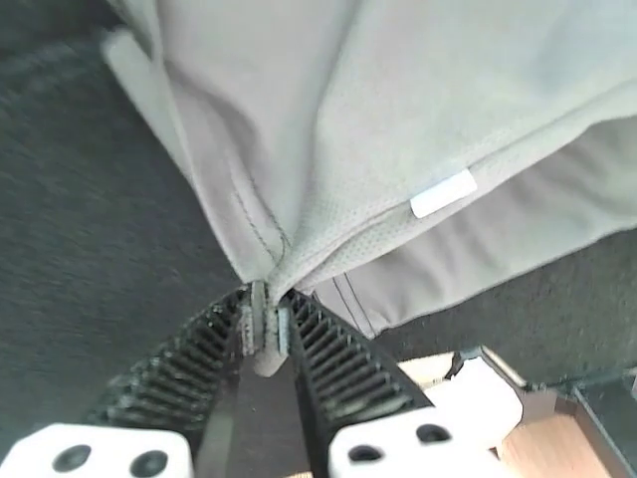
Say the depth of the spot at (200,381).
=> 3.6 inches
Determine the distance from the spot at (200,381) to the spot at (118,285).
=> 6.2 inches
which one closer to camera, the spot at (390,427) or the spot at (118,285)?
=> the spot at (390,427)
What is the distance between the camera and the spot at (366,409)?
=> 3.4 inches
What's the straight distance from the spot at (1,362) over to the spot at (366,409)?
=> 9.8 inches
